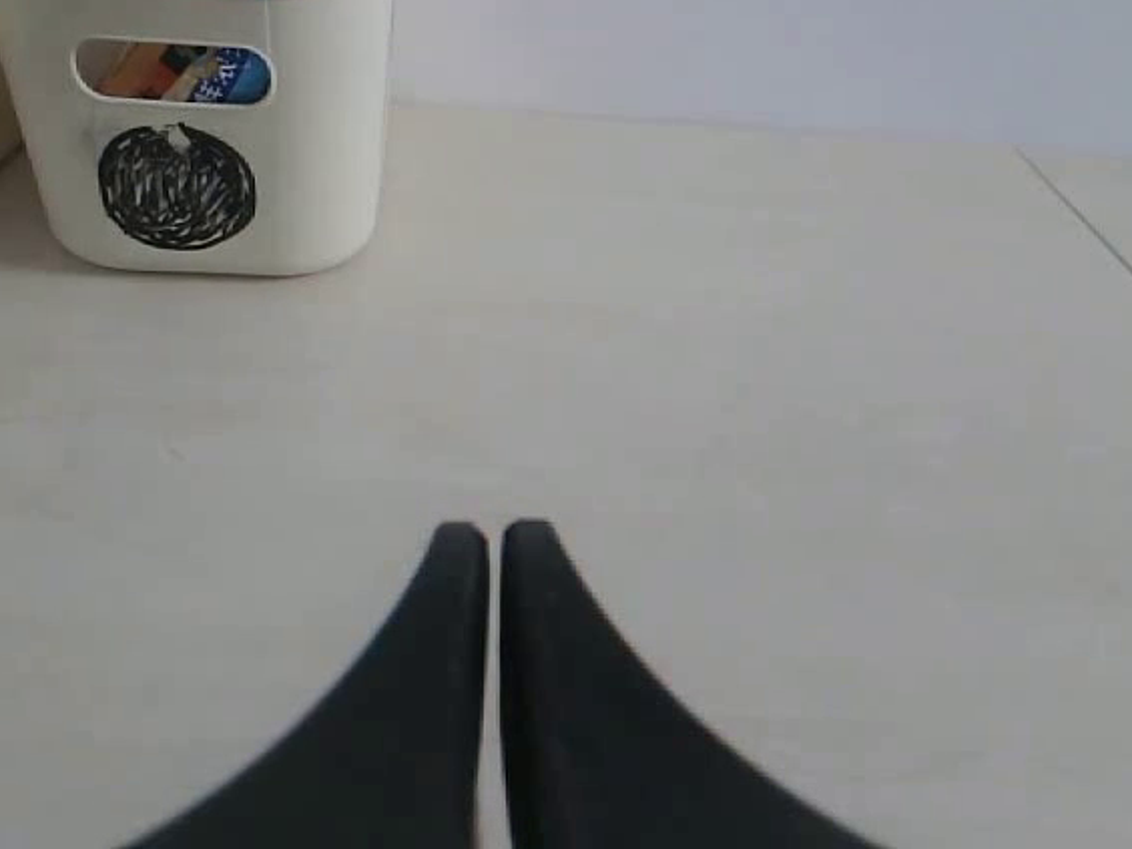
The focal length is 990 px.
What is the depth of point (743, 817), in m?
0.06
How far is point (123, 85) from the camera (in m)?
0.44
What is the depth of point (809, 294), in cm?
50.3
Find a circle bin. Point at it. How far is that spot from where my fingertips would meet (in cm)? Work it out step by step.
Where the fingertips would meet: pixel (504, 588), depth ≈ 12.0 cm
Circle bin: pixel (277, 201), depth ≈ 44.6 cm
Forward = object depth - fingertip depth = 44.6 - 12.0 = 32.6 cm
Right of the fingertips ≈ -10.4 cm
Down from the fingertips ≈ -8.8 cm
Total distance = sqrt(forward^2 + right^2 + down^2) = sqrt(32.6^2 + (-10.4)^2 + (-8.8)^2) = 35.3 cm
